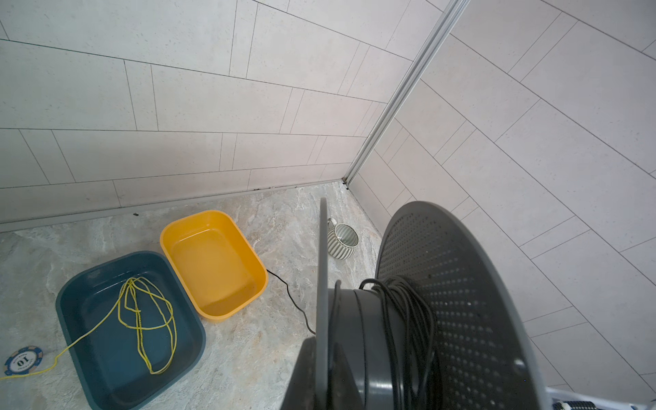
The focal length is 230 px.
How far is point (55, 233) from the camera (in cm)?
48.0
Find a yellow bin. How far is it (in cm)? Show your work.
Pixel: (217, 265)
Edge pixels: (187, 216), (242, 307)
Size in the image = √((242 − 187)² + (307 − 216)²) = 106 px
Actual size ≈ 24.3 cm
Depth = focal length × actual size / size in the image = 230 × 24.3 / 106 = 52.7 cm
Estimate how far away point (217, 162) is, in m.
0.636
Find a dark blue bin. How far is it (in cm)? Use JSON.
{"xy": [119, 385], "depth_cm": 38.8}
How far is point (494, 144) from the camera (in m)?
0.628
